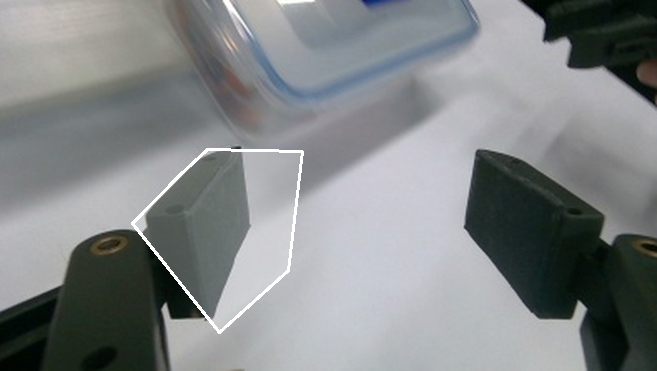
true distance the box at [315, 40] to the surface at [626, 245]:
143 mm
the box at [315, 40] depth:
168 mm
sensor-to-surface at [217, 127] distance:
210 mm
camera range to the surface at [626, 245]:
68 mm
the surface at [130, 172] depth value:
178 mm
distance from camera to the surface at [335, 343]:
167 mm
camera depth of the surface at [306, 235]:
192 mm
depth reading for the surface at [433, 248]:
217 mm
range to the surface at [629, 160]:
371 mm
